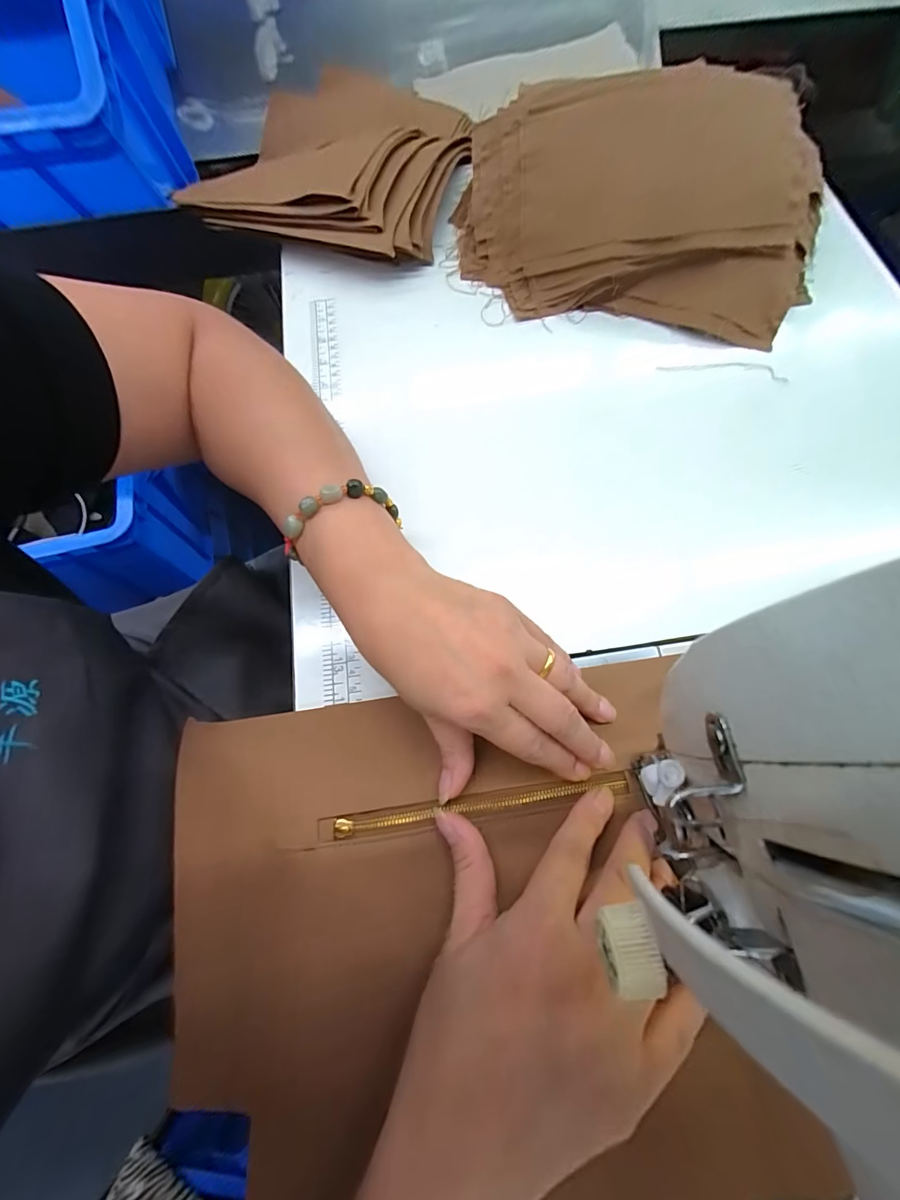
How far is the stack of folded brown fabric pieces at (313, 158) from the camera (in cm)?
41.6
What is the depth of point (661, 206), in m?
0.301
